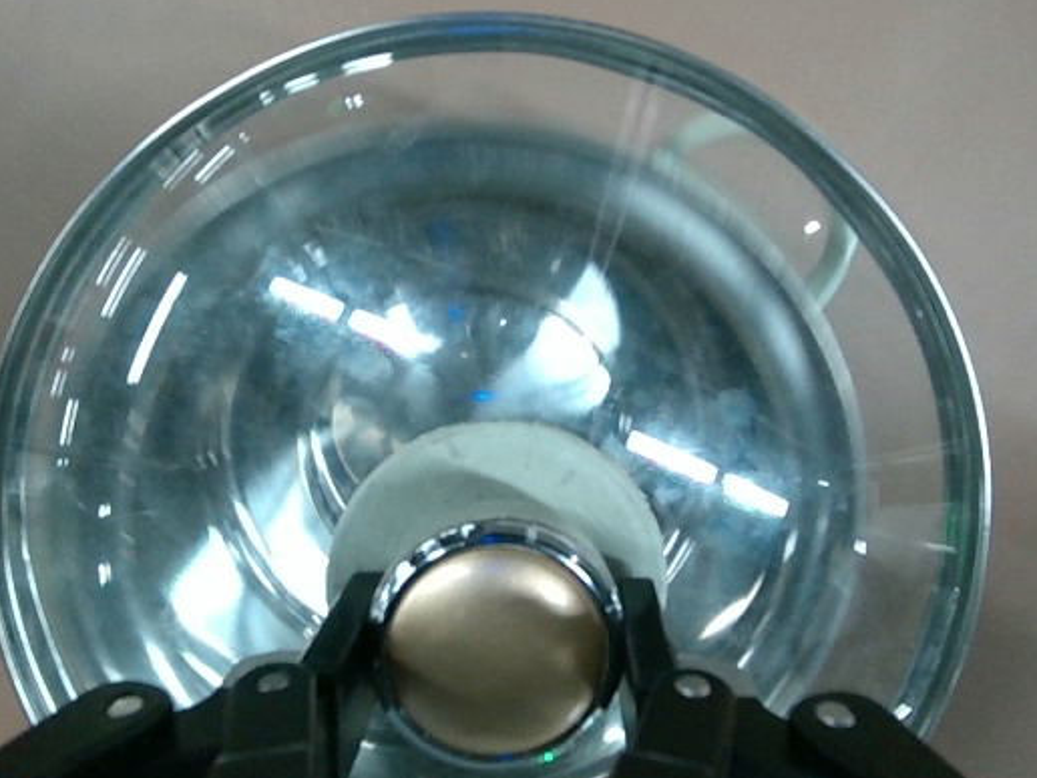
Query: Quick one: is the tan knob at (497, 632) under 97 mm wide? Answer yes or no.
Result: yes
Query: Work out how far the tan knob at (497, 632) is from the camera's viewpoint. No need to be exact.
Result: about 15 cm
